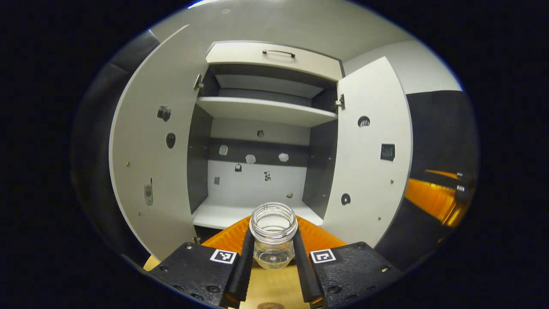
Query: Say the depth of the surface at 326,200.
Result: 16.6 inches
Query: Say the depth of the cabinet seen at 262,112.
Result: 17.6 inches
Query: Say the depth of the bottle seen at 274,234.
Result: 4.1 inches
Query: Say the depth of the surface at 267,152.
Result: 24.1 inches
Query: Say the depth of the surface at 309,206.
Result: 21.4 inches
Query: Say the depth of the surface at 216,119.
Result: 21.7 inches
Query: How much is the distance from the cabinet seen at 262,112 to the bottle seen at 274,234?
Result: 16.8 inches
Query: For this image, determine the depth of the surface at 271,109.
Result: 16.2 inches
